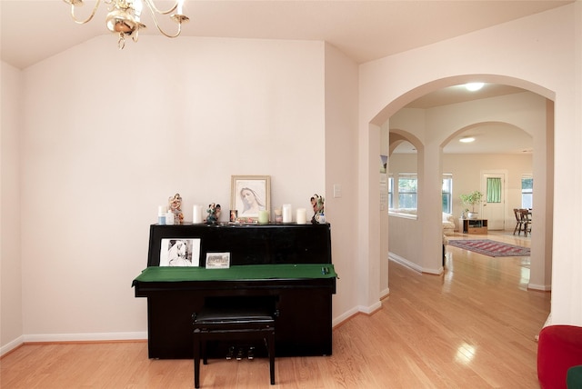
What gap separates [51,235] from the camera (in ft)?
9.43

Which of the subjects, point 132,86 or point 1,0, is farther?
point 132,86

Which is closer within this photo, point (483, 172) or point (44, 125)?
point (44, 125)

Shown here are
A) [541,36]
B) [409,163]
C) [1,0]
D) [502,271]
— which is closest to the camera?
[1,0]

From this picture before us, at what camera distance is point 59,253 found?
288 centimetres

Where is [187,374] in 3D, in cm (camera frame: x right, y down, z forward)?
(-80, 139, 238)

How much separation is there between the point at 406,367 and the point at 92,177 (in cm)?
320

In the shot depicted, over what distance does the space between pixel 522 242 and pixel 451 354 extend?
739 cm

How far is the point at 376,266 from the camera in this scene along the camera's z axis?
142 inches

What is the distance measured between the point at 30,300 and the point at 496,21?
4.87 metres

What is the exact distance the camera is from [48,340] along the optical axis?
2.85 metres

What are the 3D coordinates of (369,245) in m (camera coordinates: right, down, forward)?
(0.89, 0.58, 3.47)

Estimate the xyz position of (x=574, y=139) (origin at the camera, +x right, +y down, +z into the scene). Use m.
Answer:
(2.18, -0.42, 2.38)

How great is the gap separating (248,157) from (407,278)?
11.3 ft

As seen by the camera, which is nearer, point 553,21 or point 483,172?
point 553,21

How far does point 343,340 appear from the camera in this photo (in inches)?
114

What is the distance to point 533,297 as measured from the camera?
13.2 feet

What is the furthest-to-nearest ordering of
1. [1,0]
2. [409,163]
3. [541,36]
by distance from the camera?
1. [409,163]
2. [541,36]
3. [1,0]

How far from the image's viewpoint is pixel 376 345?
9.19ft

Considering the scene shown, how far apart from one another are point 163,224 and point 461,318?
326 centimetres

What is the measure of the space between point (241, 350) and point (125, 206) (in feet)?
5.50

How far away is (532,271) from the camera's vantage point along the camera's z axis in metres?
4.41

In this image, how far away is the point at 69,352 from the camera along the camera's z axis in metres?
2.71
